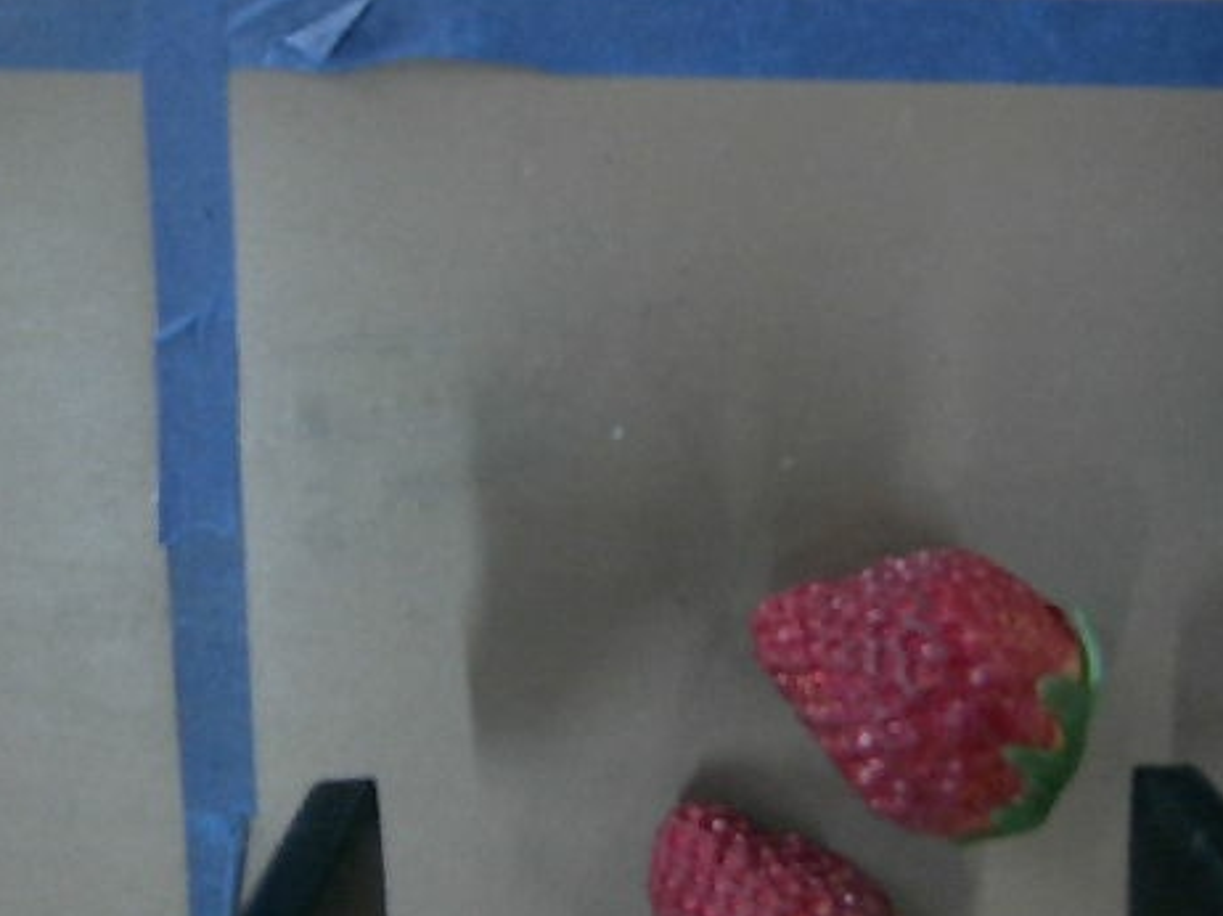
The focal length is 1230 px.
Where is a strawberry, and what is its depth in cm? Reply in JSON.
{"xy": [943, 684], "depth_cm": 13.1}
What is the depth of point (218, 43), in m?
0.144
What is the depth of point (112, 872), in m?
0.168
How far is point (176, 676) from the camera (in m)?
0.161
